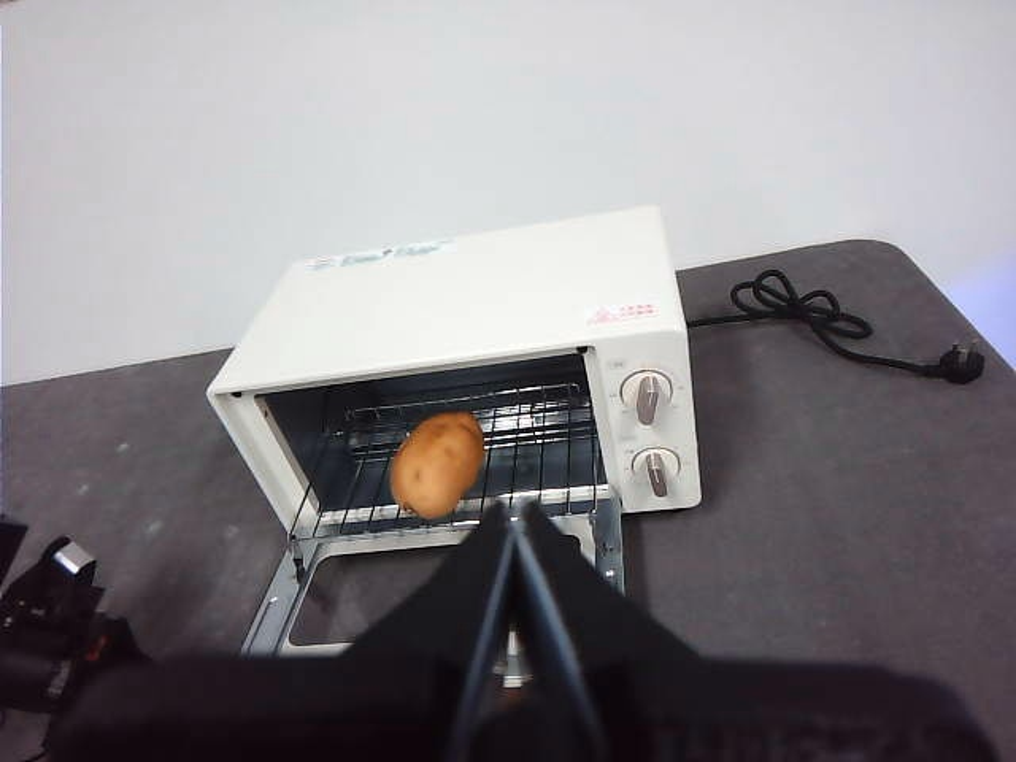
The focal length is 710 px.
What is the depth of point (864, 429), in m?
0.658
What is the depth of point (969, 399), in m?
0.662
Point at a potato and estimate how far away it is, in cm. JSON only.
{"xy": [438, 459], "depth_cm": 54.2}
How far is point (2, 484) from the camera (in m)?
0.845
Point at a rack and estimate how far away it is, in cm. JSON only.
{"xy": [542, 440], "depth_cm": 65.2}
